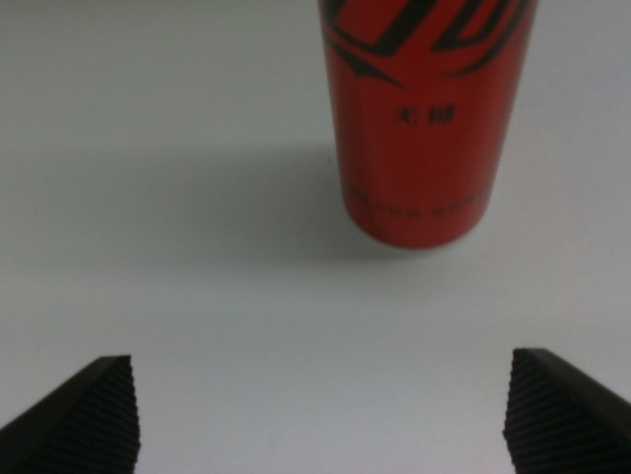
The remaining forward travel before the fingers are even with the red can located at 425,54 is 4.7 centimetres.
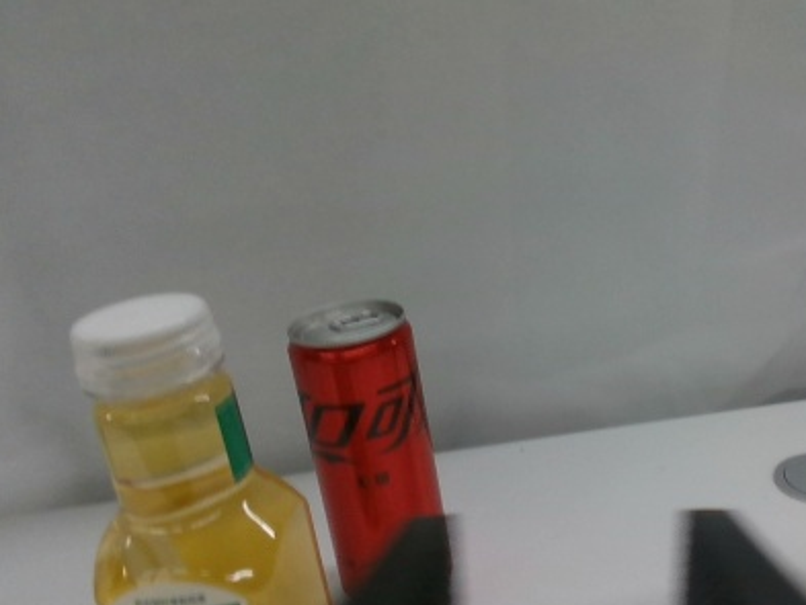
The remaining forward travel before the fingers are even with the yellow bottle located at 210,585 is 13.4 centimetres.
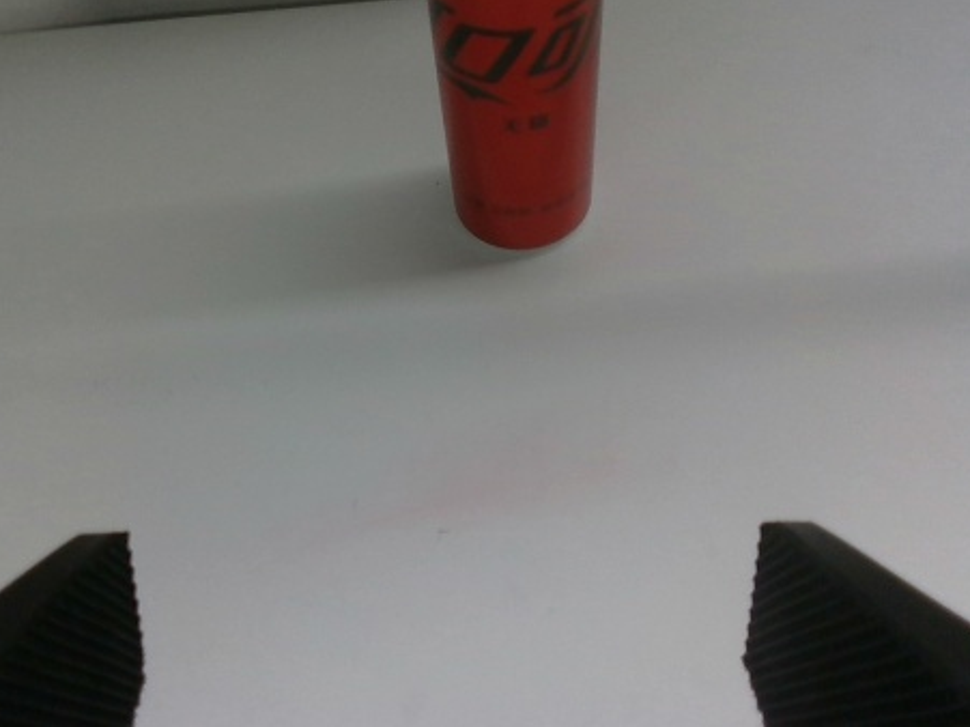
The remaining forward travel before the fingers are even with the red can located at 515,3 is 20.2 centimetres.
